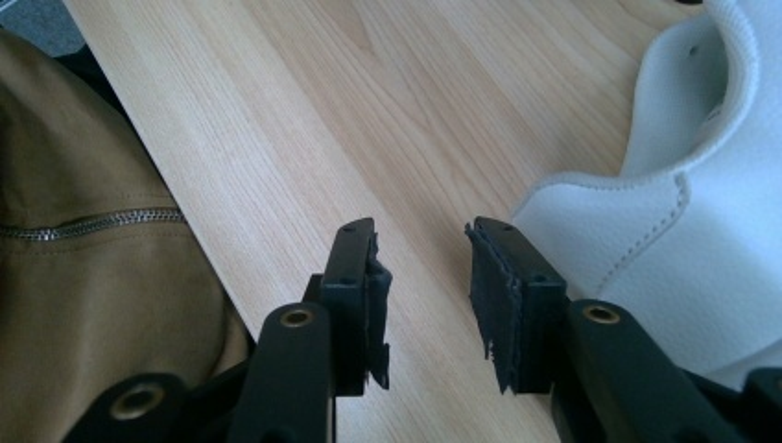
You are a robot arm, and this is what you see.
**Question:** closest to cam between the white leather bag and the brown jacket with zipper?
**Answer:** the white leather bag

